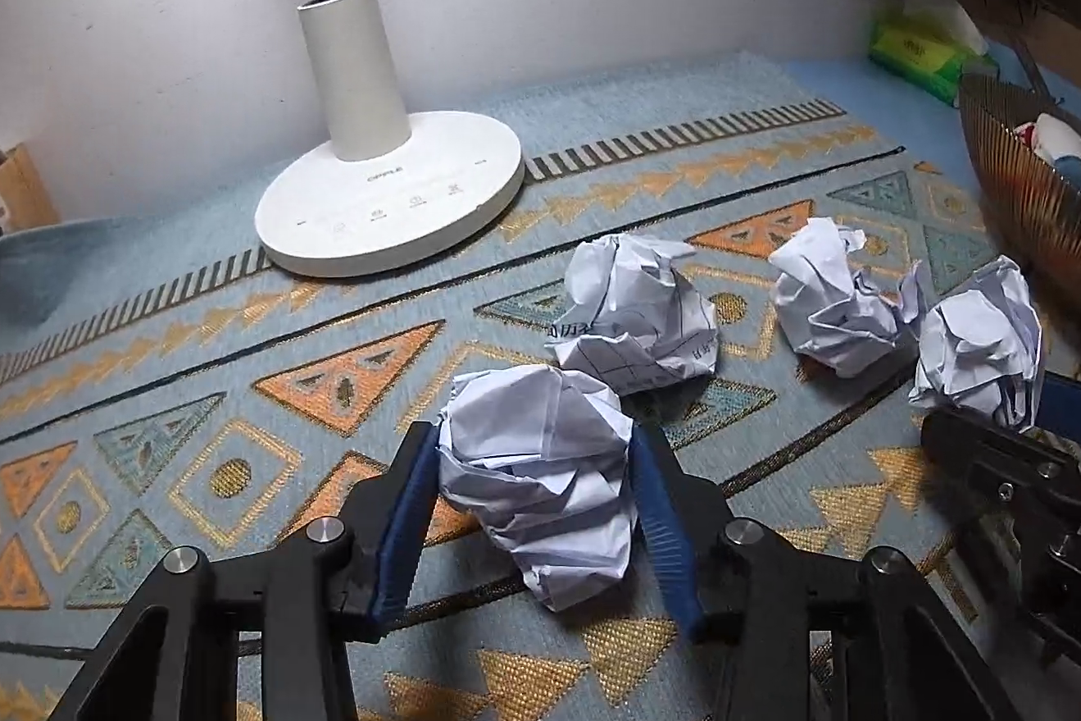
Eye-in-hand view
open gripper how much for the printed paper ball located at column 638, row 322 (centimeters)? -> 5.4 cm
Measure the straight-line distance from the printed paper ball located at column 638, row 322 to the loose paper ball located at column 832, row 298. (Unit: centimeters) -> 6.2 cm
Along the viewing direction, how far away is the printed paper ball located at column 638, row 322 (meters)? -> 0.151 m
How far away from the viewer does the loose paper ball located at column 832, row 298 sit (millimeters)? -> 133 mm
